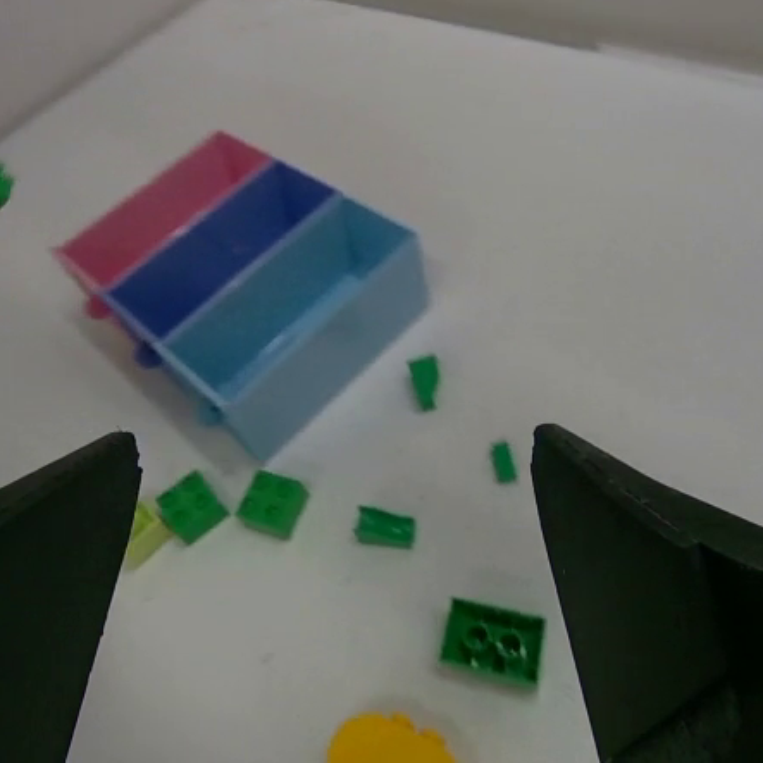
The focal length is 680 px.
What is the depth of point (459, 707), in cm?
33.2
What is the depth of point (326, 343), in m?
0.418
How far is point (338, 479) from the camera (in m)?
0.421
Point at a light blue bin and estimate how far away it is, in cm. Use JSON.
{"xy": [357, 307], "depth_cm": 42.1}
